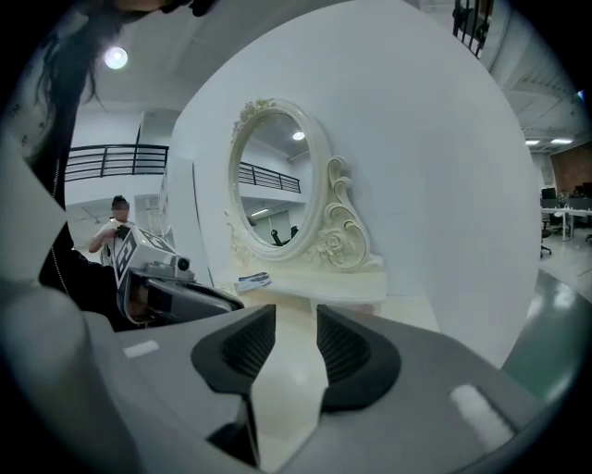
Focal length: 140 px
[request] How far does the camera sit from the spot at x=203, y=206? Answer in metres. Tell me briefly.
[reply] About 1.035 metres from the camera.
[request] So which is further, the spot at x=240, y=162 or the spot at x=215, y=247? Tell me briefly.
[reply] the spot at x=215, y=247
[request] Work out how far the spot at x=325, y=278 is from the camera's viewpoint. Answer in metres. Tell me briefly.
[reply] Somewhere near 0.390 metres.
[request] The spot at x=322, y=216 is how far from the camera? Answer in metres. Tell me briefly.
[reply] 0.397 metres.
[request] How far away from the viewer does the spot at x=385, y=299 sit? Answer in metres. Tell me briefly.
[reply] About 0.229 metres.
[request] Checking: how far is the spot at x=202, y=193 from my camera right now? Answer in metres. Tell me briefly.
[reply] Close to 1.014 metres.
